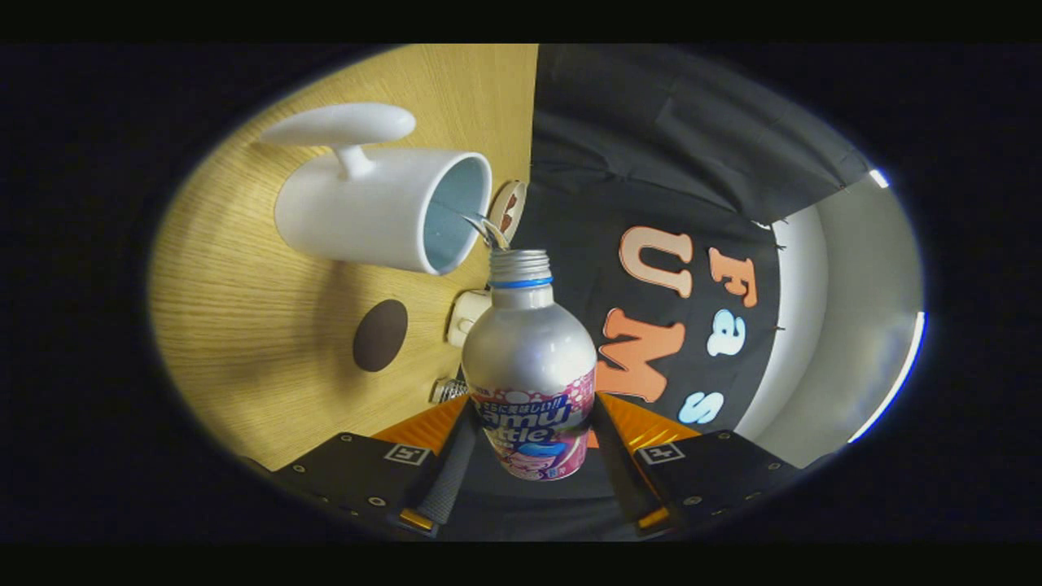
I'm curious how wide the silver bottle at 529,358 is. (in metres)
0.060 m
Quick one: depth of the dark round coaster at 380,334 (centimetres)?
26.0 cm
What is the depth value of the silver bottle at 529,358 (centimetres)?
10.3 cm
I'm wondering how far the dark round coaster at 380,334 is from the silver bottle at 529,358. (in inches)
8.9 in
